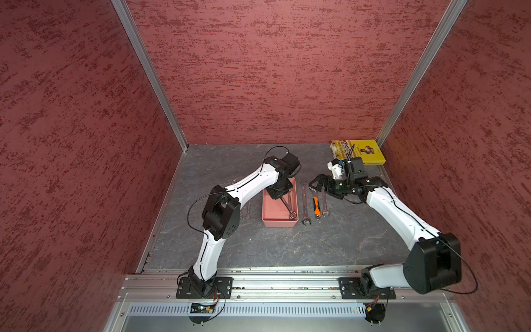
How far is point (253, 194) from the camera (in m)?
0.590
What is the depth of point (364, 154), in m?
1.154
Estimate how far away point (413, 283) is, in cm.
45.7
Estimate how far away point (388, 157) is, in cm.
115.5
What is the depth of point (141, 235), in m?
0.861
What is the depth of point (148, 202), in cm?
91.3
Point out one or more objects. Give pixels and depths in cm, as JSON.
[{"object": "long silver combination wrench", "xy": [306, 220], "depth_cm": 91.9}, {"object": "small wrench right of orange", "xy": [325, 214], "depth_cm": 94.6}, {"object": "orange handled adjustable wrench", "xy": [317, 208], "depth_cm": 96.0}]
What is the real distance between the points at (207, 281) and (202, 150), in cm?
76.5
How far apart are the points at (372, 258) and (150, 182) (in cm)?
103.5
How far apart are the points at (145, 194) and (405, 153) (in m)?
1.260
